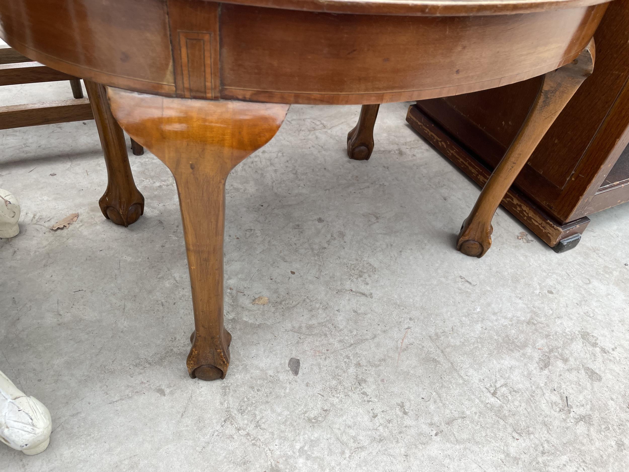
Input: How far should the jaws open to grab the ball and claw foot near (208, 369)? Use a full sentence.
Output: From the image, the width of the ball and claw foot near (208, 369) is estimated at 0.081 metres.
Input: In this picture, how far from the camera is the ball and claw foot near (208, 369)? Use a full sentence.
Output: The z-distance from the camera to the ball and claw foot near (208, 369) is 1.110 metres.
